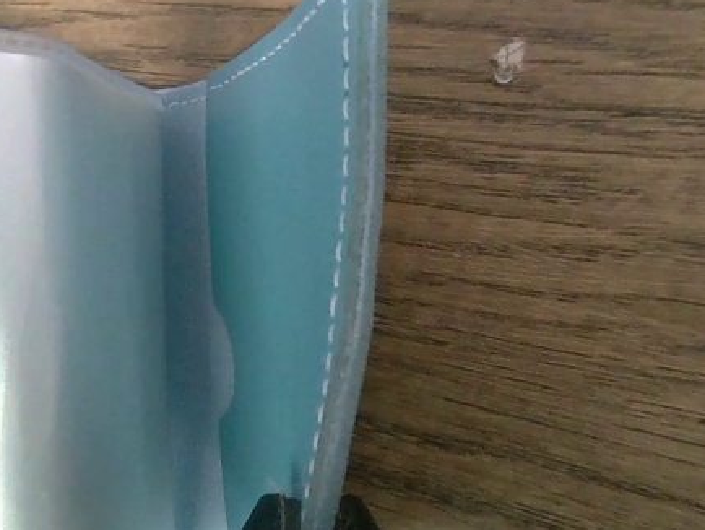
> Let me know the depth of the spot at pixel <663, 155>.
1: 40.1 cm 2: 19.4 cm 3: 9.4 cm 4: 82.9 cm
3
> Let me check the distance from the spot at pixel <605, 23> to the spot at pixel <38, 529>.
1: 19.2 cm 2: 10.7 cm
2
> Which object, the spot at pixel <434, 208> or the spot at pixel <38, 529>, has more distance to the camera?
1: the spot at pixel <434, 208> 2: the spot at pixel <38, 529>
1
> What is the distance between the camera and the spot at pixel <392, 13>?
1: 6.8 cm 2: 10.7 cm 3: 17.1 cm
2
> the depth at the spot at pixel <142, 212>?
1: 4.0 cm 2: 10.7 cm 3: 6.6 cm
2
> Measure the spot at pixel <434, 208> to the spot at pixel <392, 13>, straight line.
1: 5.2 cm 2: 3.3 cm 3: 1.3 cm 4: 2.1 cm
2
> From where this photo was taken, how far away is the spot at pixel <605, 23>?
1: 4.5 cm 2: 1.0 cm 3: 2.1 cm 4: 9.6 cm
4
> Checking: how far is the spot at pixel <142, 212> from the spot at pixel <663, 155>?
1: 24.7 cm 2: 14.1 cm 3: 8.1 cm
3
